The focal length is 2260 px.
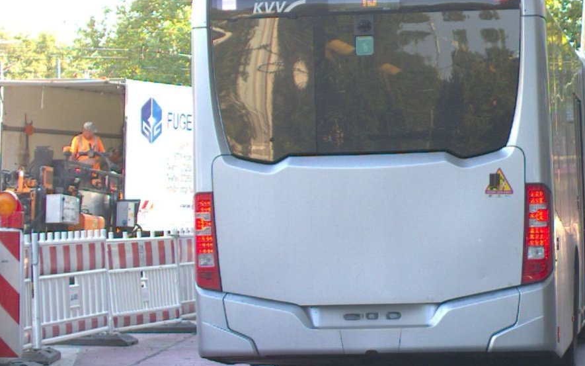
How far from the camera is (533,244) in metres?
14.9

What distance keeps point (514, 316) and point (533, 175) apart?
0.93 metres

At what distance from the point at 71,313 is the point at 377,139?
6091mm

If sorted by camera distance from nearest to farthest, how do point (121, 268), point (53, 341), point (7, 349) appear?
point (7, 349) < point (53, 341) < point (121, 268)

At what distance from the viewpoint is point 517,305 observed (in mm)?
14838

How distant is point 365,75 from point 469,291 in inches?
62.5

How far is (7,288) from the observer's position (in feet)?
59.0

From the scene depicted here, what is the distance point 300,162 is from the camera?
49.7 ft

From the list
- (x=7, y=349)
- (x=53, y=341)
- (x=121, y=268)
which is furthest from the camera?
(x=121, y=268)

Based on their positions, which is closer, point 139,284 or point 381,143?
point 381,143

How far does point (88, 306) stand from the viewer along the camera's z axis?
20.9 m

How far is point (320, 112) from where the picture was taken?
15.1 meters

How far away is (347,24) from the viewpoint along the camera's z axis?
15.1m

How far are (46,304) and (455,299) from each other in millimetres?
4442

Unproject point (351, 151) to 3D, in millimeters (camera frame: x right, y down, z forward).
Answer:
(392, -206, 15098)

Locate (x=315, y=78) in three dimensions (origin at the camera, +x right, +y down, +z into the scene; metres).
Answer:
(0.16, -0.69, 15.14)

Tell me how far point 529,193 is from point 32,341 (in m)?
5.06

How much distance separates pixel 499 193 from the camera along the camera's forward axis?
15.0 m

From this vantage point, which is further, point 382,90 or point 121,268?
point 121,268

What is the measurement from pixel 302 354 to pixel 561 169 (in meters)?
2.12

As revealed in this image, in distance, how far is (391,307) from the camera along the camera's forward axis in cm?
1502

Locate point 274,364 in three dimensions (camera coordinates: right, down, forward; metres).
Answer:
(-0.12, 1.22, 15.30)
